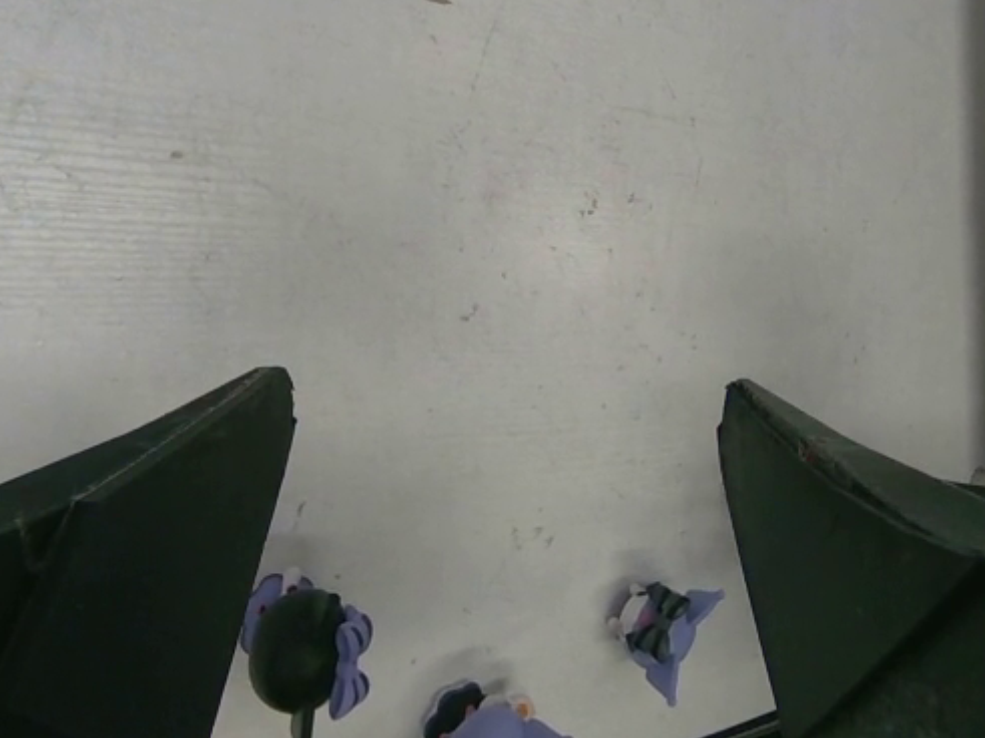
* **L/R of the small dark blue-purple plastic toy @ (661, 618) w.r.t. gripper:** right
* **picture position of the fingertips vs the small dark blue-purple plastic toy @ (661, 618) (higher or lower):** higher
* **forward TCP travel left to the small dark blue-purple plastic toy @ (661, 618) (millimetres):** 29
